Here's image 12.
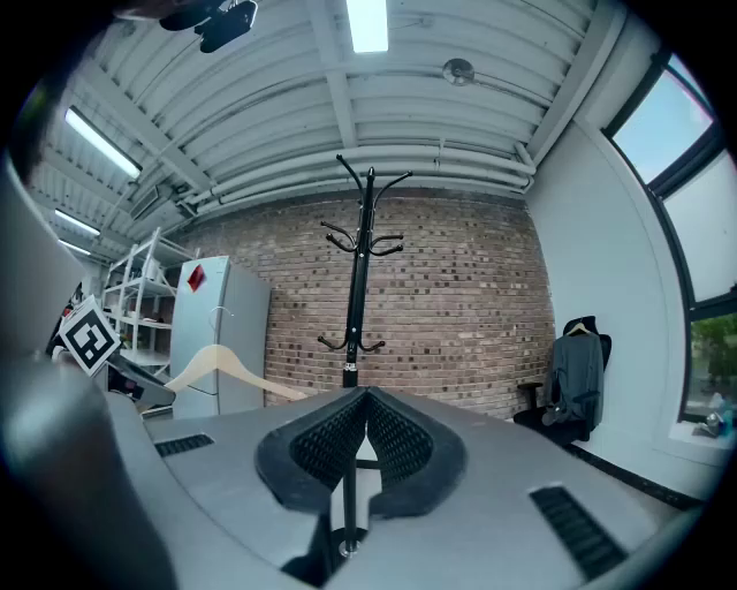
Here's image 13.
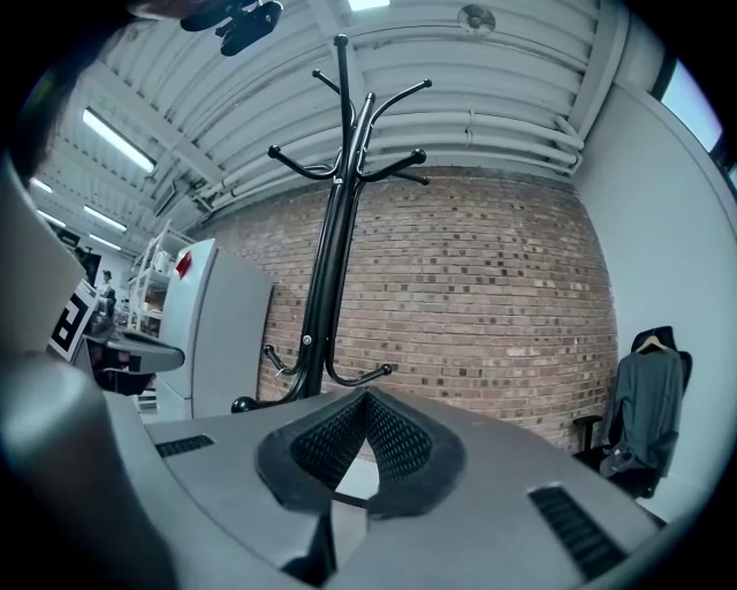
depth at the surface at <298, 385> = 22 centimeters
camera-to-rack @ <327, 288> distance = 24 centimeters
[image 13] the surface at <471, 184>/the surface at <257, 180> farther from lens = the surface at <257, 180>
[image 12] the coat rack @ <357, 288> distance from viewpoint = 55 centimeters
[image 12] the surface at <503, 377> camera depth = 112 centimeters
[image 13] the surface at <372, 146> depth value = 107 centimeters
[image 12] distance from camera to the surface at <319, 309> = 135 centimeters
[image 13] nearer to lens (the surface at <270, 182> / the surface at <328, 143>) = the surface at <328, 143>
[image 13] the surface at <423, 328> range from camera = 93 centimeters
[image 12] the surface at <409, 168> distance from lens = 130 centimeters
